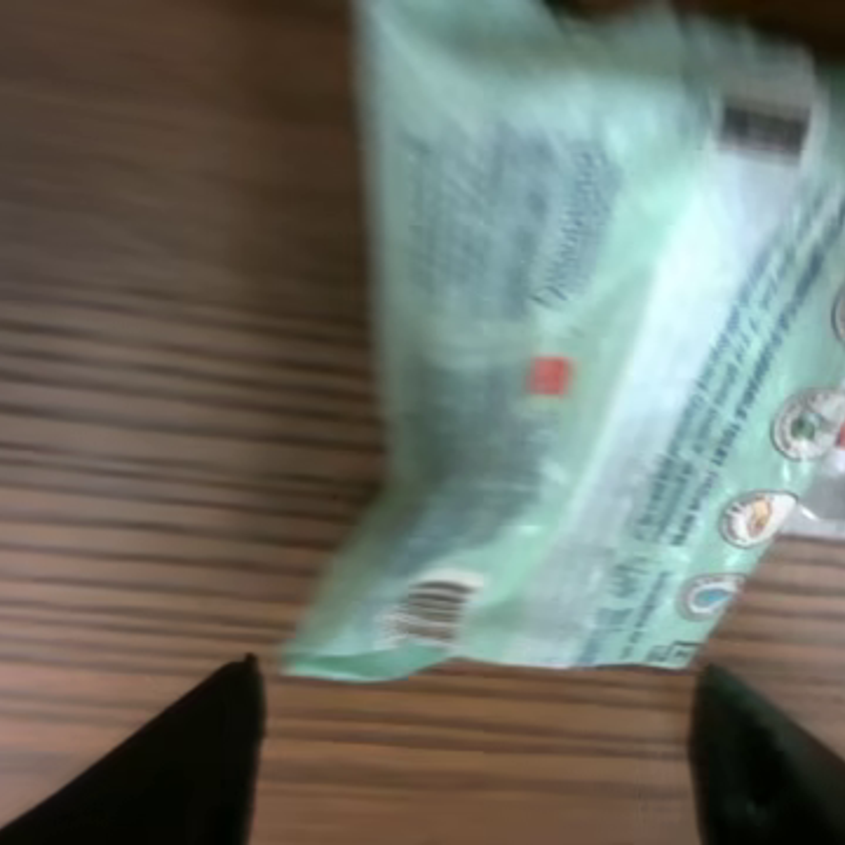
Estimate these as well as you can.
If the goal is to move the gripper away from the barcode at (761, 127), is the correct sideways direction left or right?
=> Left.
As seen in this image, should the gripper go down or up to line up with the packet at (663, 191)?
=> Up.
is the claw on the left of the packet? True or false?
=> True.
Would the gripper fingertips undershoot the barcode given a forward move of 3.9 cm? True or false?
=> False.
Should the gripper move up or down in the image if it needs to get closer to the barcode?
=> Up.
